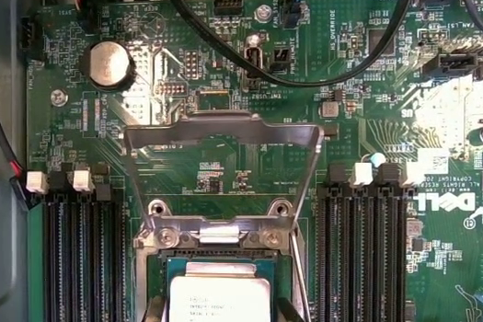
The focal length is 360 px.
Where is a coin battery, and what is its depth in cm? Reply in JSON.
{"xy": [106, 63], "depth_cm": 16.3}
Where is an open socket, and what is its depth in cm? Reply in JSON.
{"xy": [214, 237], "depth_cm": 16.0}
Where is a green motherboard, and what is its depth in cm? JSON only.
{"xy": [173, 88], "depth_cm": 16.6}
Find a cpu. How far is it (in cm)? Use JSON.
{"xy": [220, 319], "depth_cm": 14.8}
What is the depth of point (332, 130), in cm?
16.1
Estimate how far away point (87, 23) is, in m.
0.16
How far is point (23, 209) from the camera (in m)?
0.17
